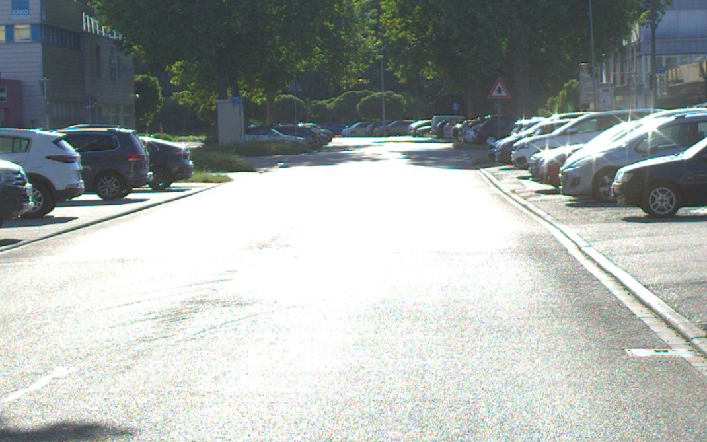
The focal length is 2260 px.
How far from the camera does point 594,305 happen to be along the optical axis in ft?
66.3

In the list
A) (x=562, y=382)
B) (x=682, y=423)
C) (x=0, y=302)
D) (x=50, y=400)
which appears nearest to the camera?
(x=682, y=423)

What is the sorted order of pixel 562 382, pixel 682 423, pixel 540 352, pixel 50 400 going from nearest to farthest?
pixel 682 423, pixel 50 400, pixel 562 382, pixel 540 352

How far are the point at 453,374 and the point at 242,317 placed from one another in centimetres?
452

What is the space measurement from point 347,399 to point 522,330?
4.96 meters

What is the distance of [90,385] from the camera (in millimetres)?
14038

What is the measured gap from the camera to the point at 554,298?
69.1 feet

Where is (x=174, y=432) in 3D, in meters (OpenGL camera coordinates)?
(-0.92, -1.08, -11.73)

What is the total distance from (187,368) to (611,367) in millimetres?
2886

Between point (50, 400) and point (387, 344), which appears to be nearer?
point (50, 400)

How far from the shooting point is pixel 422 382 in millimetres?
14269

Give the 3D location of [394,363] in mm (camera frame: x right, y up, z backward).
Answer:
(279, -970, -15518)

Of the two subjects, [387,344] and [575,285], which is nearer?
[387,344]

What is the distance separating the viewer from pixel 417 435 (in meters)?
11.6

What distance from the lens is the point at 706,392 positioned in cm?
1372

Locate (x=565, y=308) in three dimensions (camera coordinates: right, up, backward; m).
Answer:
(1.87, -0.76, -19.98)

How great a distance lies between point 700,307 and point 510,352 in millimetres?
3460

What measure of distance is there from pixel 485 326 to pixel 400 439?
6868 mm

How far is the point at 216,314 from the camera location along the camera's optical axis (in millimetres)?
19199

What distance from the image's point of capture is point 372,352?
16.3 meters

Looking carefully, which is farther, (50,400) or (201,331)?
(201,331)

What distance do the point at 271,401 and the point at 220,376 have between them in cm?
143

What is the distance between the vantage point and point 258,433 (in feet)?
38.4
